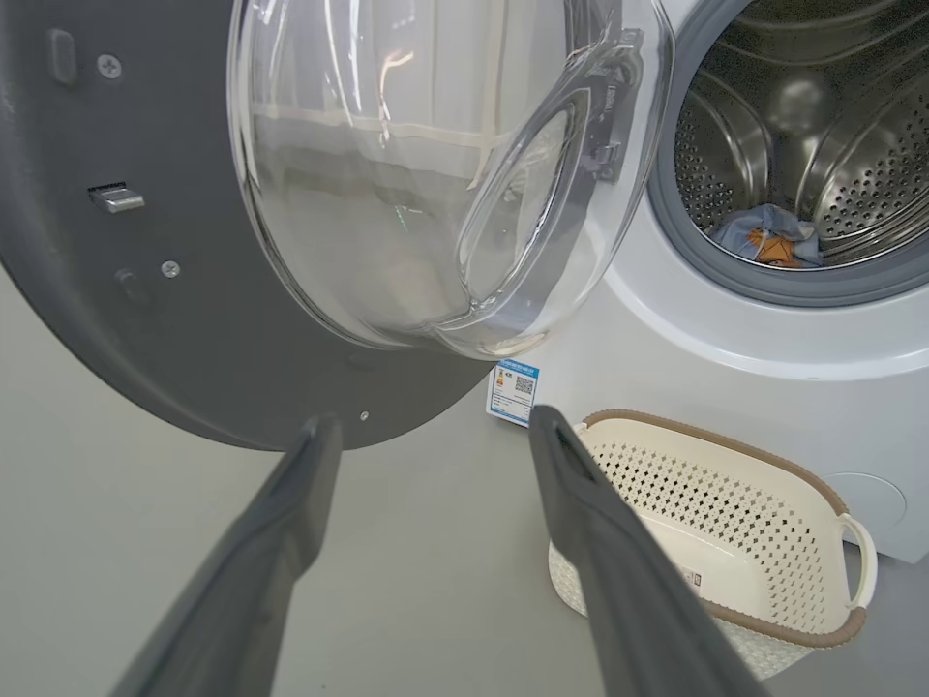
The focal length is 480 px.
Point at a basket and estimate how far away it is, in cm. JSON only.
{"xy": [702, 446], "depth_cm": 54.4}
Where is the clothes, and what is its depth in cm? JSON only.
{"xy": [764, 242], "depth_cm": 58.2}
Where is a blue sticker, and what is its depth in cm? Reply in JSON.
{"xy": [513, 390], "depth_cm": 67.7}
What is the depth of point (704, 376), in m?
0.532
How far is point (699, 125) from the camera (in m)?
0.685
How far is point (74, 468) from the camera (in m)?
0.626
